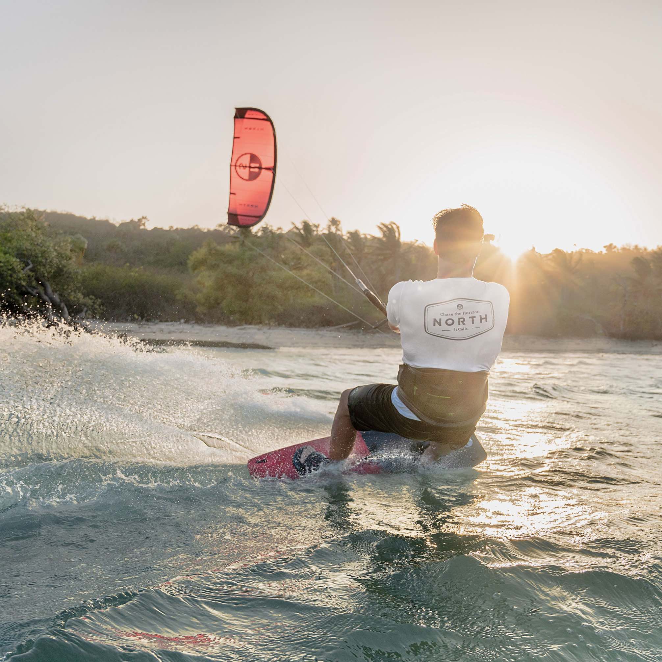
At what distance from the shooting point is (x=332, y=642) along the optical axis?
5.91ft

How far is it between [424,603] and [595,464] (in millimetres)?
3093

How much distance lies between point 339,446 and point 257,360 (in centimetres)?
1207

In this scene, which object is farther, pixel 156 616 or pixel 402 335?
pixel 402 335

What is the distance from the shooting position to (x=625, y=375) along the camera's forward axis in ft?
45.7

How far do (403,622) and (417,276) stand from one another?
131ft

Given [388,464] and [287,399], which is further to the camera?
[287,399]

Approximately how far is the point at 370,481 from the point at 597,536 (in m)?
1.47

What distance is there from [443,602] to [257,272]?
27.3 m

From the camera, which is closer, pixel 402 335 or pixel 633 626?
pixel 633 626

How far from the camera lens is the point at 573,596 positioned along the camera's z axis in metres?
2.23

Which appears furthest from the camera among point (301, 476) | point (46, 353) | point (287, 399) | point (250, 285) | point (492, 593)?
point (250, 285)

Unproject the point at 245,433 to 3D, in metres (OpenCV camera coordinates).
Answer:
(-0.79, 0.95, 5.24)

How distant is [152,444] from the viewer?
4.27 meters

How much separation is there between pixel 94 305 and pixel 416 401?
59.8 ft

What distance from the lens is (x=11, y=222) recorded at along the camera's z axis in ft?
58.8

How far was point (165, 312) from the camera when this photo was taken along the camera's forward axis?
96.0ft

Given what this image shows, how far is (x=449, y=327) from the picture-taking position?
2969 mm

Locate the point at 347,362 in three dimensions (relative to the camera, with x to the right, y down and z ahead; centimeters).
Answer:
(45, 88, 1573)

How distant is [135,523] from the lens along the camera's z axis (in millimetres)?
2826

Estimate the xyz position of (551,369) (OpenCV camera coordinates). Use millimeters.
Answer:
(6019, 1055, 15438)

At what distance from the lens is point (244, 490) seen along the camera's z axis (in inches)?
138

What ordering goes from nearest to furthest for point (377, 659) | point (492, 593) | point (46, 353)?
point (377, 659)
point (492, 593)
point (46, 353)
